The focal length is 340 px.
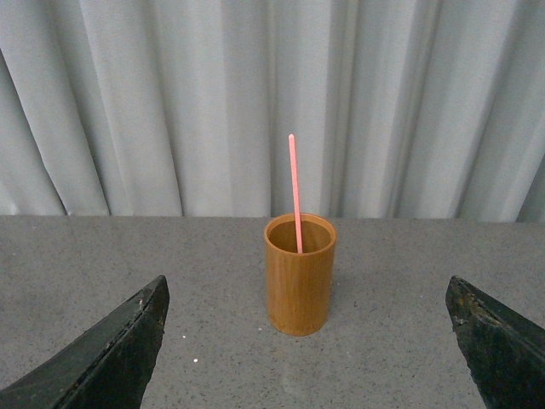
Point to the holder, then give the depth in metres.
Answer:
(300,274), 0.363 metres

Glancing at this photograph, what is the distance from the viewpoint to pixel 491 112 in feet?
1.934

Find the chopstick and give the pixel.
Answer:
(295, 192)

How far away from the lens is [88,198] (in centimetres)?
64.1

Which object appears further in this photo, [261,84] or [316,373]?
[261,84]

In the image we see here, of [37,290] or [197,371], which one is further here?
[37,290]

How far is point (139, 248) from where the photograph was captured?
1.873 feet

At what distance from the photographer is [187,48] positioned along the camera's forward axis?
1.707ft

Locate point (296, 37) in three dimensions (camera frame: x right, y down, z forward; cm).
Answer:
(3.6, -26.0, 51.0)

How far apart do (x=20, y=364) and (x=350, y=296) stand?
41.3 cm

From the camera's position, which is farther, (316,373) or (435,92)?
(435,92)

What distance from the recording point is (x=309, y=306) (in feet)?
1.281

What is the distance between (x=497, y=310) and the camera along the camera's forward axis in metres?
0.082

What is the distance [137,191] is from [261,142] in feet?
0.821

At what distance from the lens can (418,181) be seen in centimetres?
66.2

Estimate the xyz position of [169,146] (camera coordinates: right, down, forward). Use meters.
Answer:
(-0.183, -0.109, 0.595)

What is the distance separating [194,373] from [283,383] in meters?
0.100

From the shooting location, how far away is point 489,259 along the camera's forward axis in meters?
0.543
